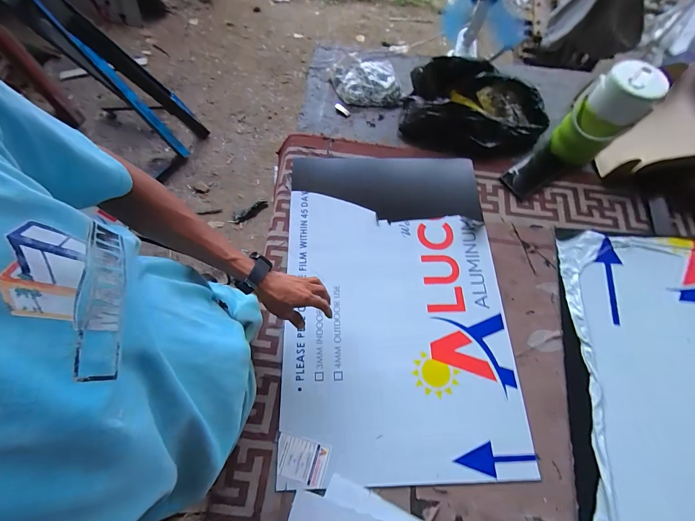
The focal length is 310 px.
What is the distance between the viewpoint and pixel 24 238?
0.518 ft

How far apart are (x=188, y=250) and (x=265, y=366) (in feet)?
0.897

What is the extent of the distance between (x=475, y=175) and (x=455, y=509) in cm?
70.1

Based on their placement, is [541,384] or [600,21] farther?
[600,21]

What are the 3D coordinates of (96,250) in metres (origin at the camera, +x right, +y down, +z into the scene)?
(-0.160, -0.006, 0.196)

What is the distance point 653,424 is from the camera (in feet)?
2.004

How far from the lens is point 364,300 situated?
64.4 centimetres

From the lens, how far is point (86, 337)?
7.05 inches

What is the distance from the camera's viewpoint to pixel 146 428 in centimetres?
21.9

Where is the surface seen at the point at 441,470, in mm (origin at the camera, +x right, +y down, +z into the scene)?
(162, 363, 533)

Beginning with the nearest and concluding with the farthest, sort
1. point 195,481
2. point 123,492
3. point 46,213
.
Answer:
point 46,213 → point 123,492 → point 195,481

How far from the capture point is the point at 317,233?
691 mm

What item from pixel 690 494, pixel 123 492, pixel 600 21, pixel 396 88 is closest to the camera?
pixel 123 492

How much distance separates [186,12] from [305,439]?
2.797m

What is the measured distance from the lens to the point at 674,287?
2.057 ft

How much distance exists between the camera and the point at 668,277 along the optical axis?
63.3 cm

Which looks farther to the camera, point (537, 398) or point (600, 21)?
point (600, 21)

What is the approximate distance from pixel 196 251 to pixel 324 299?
0.710 ft

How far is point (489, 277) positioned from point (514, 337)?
13.2 cm

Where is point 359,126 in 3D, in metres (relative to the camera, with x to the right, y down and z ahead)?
(0.032, -0.360, 0.830)

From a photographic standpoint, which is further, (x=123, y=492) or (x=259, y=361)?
(x=259, y=361)

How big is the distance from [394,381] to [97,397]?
49.3cm

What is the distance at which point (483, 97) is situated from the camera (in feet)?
2.594
